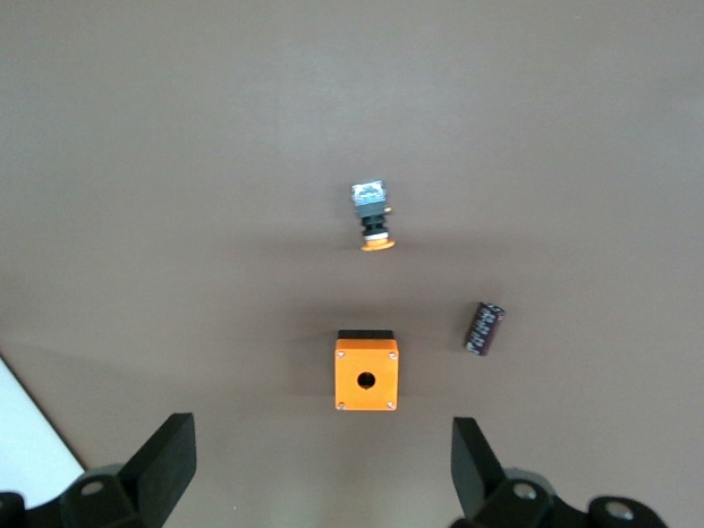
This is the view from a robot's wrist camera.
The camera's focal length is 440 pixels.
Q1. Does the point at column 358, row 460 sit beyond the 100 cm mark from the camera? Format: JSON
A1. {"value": false}

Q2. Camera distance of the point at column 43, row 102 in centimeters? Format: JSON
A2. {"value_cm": 50.3}

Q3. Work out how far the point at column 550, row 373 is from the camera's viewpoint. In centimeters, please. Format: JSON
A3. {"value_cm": 57.0}

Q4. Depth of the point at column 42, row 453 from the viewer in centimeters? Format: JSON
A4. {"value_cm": 58.1}

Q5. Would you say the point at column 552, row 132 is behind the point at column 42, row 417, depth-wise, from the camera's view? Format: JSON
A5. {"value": false}

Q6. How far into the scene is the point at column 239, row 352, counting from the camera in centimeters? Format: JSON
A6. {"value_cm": 57.0}

